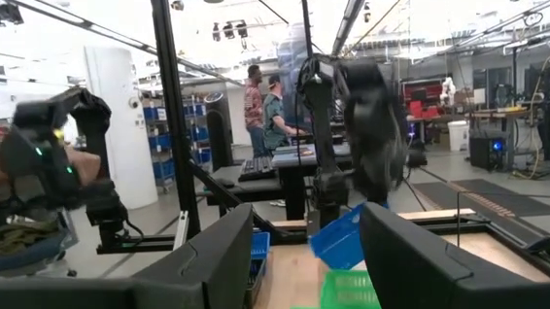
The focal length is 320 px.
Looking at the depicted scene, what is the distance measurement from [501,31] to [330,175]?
5.107 metres

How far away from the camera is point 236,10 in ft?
14.471

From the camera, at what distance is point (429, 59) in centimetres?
461.4

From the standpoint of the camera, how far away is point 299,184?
1201mm

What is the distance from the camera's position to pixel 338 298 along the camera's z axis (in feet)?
1.688

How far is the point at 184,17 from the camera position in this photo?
4.423 metres

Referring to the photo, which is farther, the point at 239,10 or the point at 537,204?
the point at 239,10

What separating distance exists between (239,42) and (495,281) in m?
4.847

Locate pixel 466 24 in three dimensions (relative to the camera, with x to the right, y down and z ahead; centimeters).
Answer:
(272.0, -183.9, 442.2)

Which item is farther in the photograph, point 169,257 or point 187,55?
point 187,55

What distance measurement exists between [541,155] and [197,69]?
4793mm

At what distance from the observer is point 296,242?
83.5 centimetres

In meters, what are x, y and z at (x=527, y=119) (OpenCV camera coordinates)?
(3.312, -0.466, 4.069)

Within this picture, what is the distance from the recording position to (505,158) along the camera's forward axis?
410.6 cm

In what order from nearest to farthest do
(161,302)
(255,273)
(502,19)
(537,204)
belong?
1. (161,302)
2. (255,273)
3. (537,204)
4. (502,19)

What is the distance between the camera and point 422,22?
4443 mm

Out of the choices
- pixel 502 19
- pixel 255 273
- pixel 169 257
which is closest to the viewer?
pixel 169 257

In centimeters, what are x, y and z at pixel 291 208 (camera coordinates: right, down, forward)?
(6.3, 21.4, 122.6)

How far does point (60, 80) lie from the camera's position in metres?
4.229

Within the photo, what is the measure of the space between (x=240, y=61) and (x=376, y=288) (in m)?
4.808

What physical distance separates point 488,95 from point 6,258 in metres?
5.671

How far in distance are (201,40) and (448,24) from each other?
354.7cm

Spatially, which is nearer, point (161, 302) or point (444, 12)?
point (161, 302)
